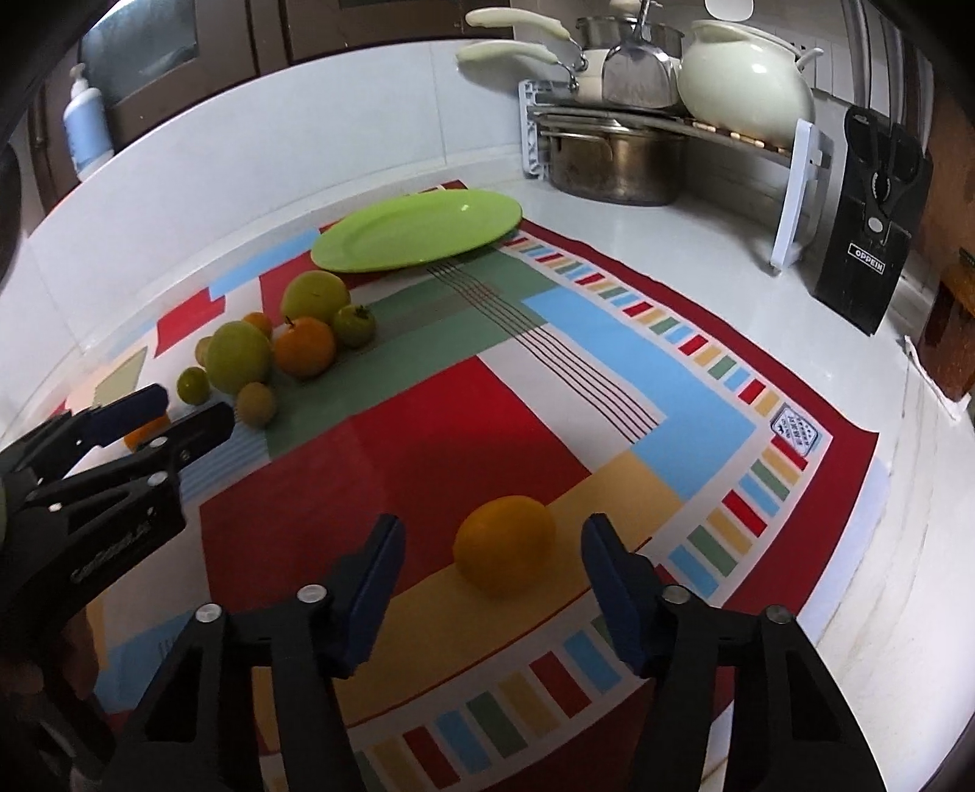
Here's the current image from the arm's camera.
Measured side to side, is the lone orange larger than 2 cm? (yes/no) yes
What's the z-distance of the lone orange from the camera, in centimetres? around 11.8 cm
